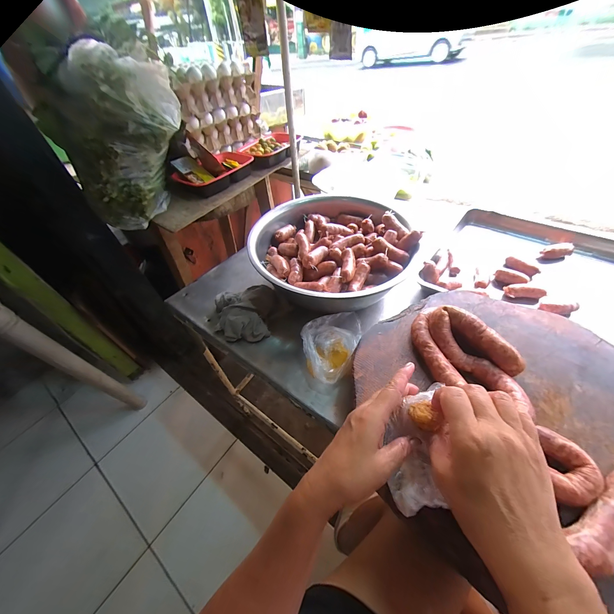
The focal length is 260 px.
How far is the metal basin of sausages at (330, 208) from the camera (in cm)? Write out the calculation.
Edge pixels: (247, 251), (418, 251)
Real size ≈ 40.1 cm
Size in pixels = 418 - 247 = 171 px
Depth = focal length × real size / size in pixels = 260 × 40.1 / 171 = 61.0 cm
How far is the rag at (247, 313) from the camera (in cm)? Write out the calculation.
Edge pixels: (215, 308), (277, 308)
Real size ≈ 13.8 cm
Size in pixels = 277 - 215 = 62 px
Depth = focal length × real size / size in pixels = 260 × 13.8 / 62 = 57.9 cm
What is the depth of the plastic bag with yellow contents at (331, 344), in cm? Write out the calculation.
Edge pixels: (331, 314), (331, 384)
Real size ≈ 13.3 cm
Size in pixels = 384 - 314 = 70 px
Depth = focal length × real size / size in pixels = 260 × 13.3 / 70 = 49.4 cm
